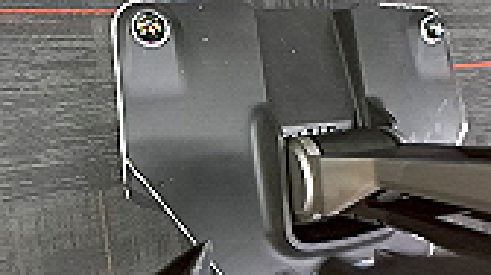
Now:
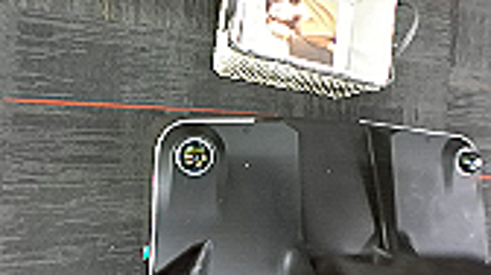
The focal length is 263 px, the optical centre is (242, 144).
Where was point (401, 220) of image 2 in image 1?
[370, 88]
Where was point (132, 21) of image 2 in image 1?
out of view
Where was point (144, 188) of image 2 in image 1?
hidden
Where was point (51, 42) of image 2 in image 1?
out of view
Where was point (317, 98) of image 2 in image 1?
[287, 13]
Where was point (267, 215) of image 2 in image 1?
[231, 84]
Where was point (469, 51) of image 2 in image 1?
out of view
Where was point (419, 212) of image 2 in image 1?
[388, 80]
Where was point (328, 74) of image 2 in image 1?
out of view
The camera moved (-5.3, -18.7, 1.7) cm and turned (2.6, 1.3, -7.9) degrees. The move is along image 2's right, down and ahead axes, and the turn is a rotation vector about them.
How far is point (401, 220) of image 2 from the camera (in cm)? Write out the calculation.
In image 1: (370, 88)
Lens distortion: small
Without the rotation = (370, 88) rotated by (-2.6, -1.3, 7.9) degrees = (367, 118)
Disparity in y = 118 - 220 = -102 px
Pixels from centre = 118 - 144 = -26 px
Depth = (focal length × move down - pixels from centre × move ahead) / disparity = (263 × (-18.7) - (-26) × 1.7) / (-102) = (-4918.1 - (-44.2)) / (-102) = -4873.9 / (-102) = 47.8 cm
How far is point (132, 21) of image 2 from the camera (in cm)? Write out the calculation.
In image 1: out of view, so can't triangulate
Depth ≈ 59.9 cm
